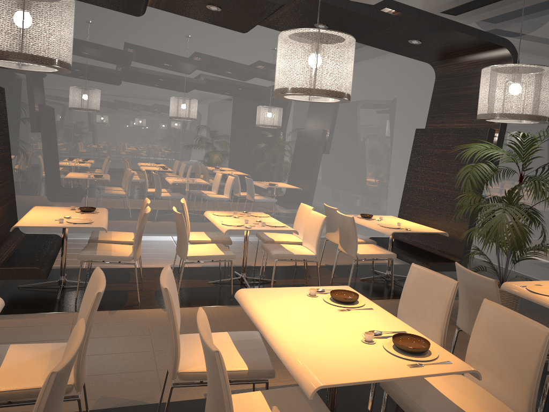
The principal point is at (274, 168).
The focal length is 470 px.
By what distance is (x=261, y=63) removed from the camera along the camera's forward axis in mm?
7612

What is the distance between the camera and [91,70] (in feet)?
22.3

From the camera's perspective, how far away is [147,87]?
279 inches

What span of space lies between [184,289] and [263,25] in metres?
3.29

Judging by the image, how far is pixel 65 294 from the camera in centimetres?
458

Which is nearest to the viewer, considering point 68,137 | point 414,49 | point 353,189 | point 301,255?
point 301,255

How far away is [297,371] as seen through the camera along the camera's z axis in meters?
1.89

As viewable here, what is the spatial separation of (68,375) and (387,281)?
482 cm

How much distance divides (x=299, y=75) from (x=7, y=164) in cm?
331

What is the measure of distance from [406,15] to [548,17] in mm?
2699

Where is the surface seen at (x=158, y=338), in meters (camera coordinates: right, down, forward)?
(-0.92, 1.34, 3.74)

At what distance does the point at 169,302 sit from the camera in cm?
230

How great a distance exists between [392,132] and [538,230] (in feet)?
9.71

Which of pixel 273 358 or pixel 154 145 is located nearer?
pixel 273 358

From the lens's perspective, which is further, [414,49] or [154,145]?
[154,145]

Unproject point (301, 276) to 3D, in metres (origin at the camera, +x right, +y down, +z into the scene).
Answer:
(0.33, 1.33, 5.83)

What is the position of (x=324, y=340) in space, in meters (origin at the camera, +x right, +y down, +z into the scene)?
(0.23, 0.79, 2.16)

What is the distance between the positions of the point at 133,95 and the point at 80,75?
76cm

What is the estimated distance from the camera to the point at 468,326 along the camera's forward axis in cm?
322

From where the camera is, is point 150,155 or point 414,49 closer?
point 414,49

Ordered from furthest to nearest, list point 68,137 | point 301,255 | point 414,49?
1. point 68,137
2. point 414,49
3. point 301,255

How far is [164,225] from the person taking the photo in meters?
7.31

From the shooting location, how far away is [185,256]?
458cm
